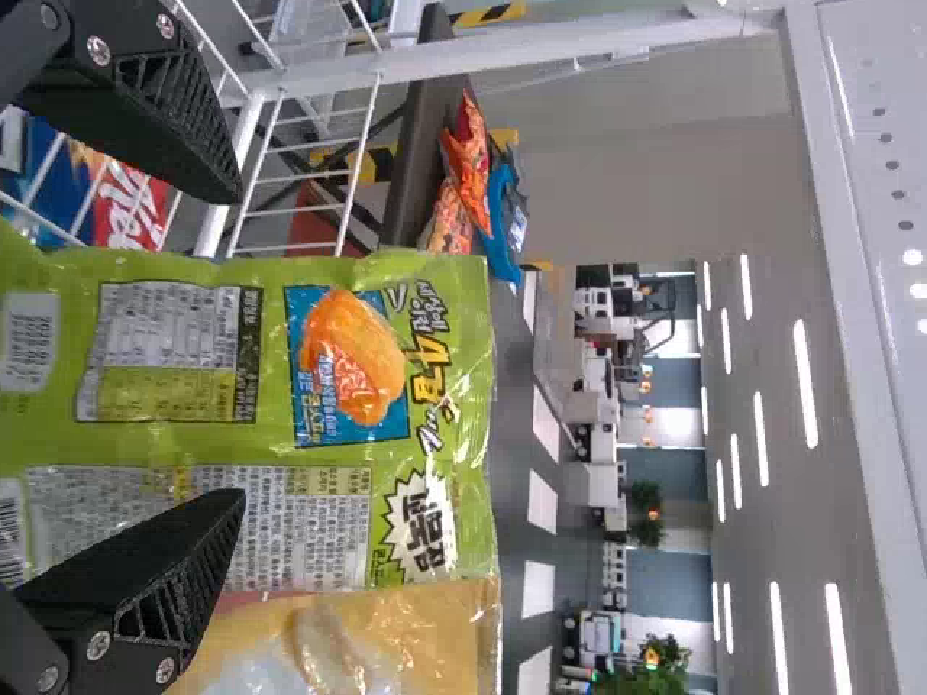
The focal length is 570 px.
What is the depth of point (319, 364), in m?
0.234
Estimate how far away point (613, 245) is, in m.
2.153
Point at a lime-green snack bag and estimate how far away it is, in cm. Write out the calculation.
Pixel: (320, 384)
Edges: (243, 588), (251, 259)
Size in the image = √((251 − 243)² + (588 − 259)²) = 329 px
True size ≈ 13.5 cm
Distance = focal length × true size / size in the image = 570 × 13.5 / 329 = 23.4 cm
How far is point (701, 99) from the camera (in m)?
1.657
